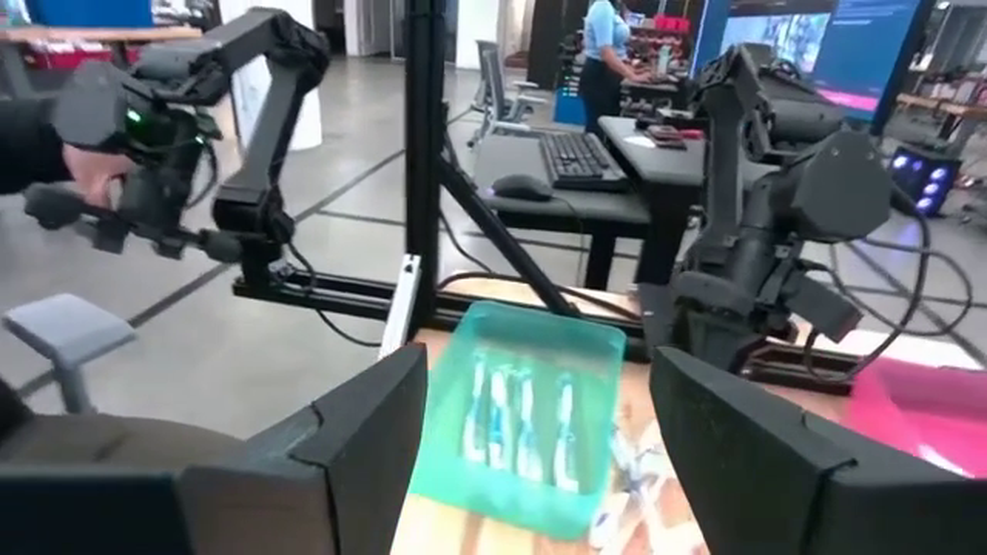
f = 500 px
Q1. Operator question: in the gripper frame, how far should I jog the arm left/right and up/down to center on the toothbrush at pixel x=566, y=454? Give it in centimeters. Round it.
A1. right 6 centimeters and down 28 centimeters

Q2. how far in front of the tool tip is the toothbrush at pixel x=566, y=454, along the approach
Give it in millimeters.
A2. 302 millimeters

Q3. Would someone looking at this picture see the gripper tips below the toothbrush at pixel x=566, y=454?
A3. no

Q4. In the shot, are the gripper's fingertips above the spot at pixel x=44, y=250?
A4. no

